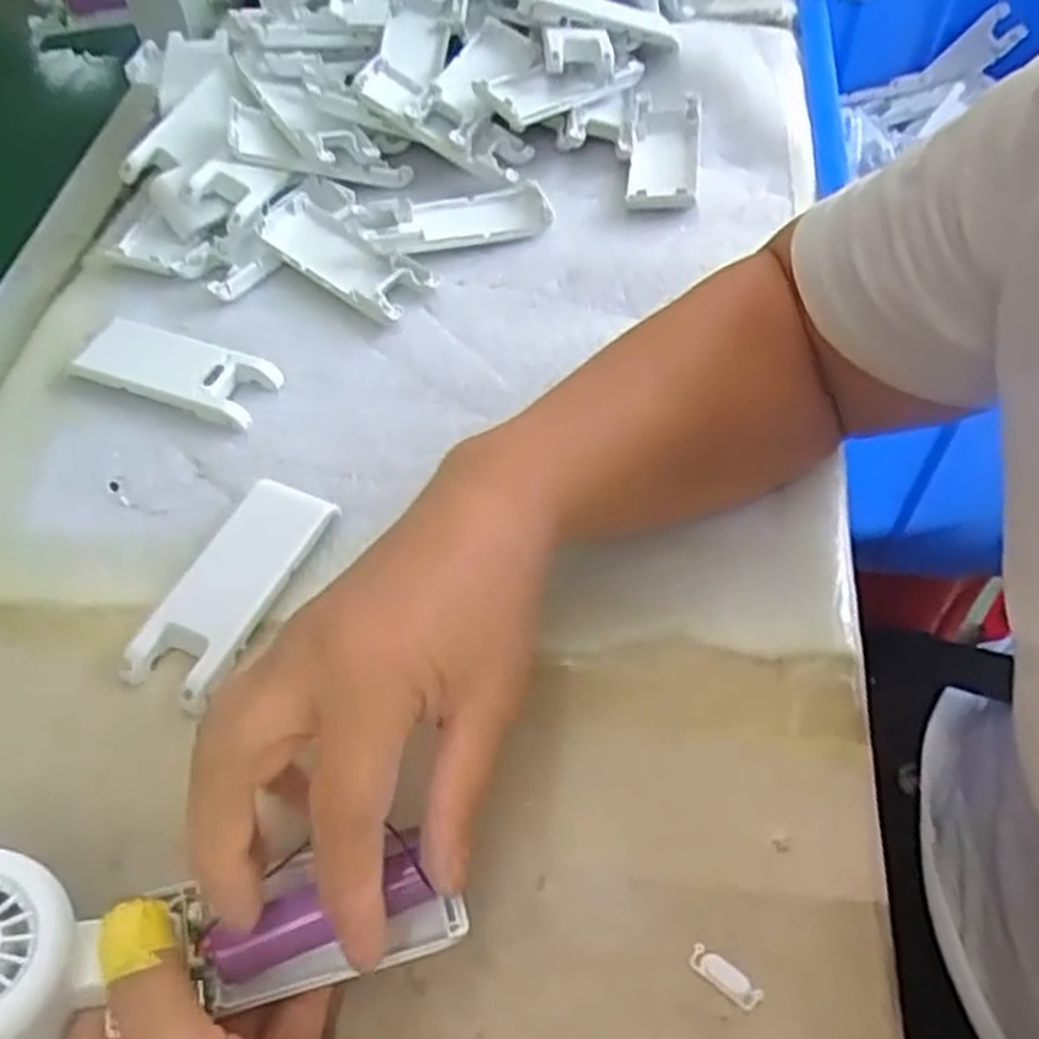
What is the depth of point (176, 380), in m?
0.444
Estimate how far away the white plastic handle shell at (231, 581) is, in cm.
37.6
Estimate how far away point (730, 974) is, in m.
0.288
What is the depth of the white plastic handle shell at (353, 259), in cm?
49.5
